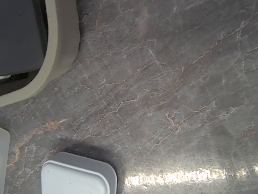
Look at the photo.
(1) Need depth of the dark grey pencil case @ 4,11 from the camera. (Unit: mm) Roughly is fine.
Solution: 176 millimetres
(2) Roughly how far is the dark grey pencil case @ 4,11 from the spot at 26,179 in the actual scene, in mm? Roughly is fine.
Solution: 210 millimetres
(3) What is the direct line distance between the spot at 86,174 and the spot at 66,8, in mm? Roughly is fine.
Solution: 155 millimetres
(4) which is deeper the spot at 117,128 or the spot at 30,166
Solution: The spot at 30,166
(5) Report the depth value at the spot at 156,116. (Unit: mm) Roughly is fine.
Solution: 202 millimetres
(6) Distance to the spot at 86,174 exceeds distance to the spot at 188,29 by how much, in mm? Roughly is fine.
Solution: 30 millimetres
(7) Determine the distance from the spot at 117,128 to the spot at 156,116. (Unit: mm) Roughly is fine.
Solution: 48 millimetres
